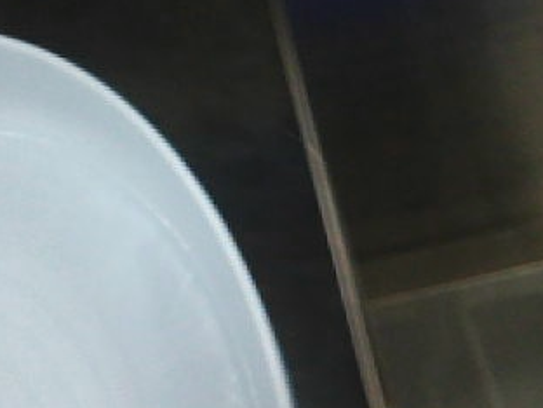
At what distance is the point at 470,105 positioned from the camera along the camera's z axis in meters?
0.806

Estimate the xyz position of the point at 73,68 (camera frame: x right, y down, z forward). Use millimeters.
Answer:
(-39, -27, 175)

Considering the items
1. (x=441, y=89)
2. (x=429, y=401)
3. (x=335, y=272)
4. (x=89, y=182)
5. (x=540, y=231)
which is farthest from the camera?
(x=429, y=401)

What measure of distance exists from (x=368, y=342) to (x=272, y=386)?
13.9cm

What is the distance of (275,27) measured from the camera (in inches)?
13.15

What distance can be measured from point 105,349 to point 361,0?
0.763 metres

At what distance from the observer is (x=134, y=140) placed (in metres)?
0.167

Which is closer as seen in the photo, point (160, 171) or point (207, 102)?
point (160, 171)

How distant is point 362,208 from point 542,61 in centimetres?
22.1

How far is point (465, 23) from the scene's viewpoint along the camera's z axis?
2.794ft

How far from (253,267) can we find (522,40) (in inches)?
24.38

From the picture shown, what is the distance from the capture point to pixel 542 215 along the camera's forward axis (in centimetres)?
73.2

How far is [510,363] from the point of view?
108.1cm

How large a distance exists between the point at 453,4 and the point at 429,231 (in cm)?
25.3

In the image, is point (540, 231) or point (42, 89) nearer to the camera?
point (42, 89)

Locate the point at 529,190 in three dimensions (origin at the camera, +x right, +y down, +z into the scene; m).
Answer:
(0.224, -0.011, 0.748)

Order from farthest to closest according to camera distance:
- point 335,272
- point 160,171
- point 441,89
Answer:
point 441,89 → point 335,272 → point 160,171

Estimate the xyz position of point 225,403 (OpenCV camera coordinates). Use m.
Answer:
(-0.008, 0.036, 0.155)

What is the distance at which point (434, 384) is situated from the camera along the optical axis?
109.3 cm

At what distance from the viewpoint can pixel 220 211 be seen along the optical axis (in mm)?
303

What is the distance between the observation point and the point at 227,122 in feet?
1.046

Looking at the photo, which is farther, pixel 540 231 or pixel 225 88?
pixel 540 231
